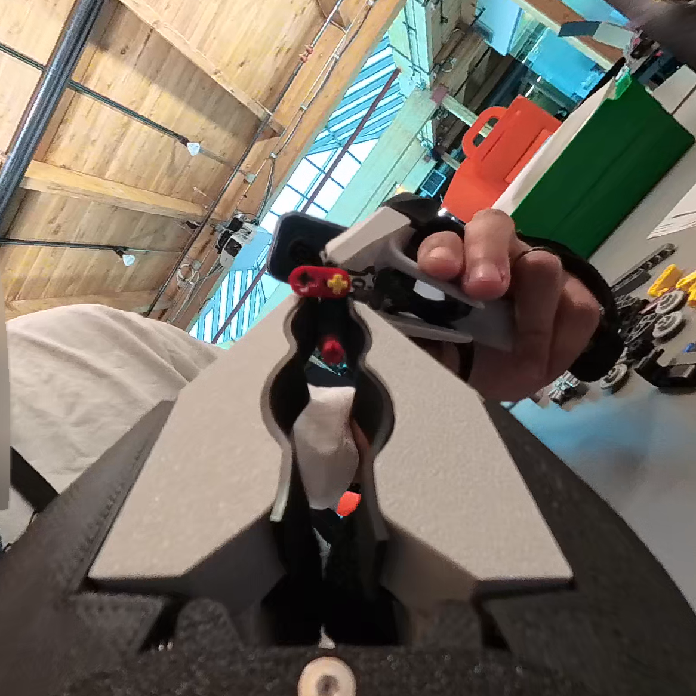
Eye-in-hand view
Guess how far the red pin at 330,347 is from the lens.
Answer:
roughly 5.2 inches
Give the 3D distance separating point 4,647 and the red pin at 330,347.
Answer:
roughly 3.6 inches
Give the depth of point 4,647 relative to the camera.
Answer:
roughly 2.2 inches
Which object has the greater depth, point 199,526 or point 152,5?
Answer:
point 152,5
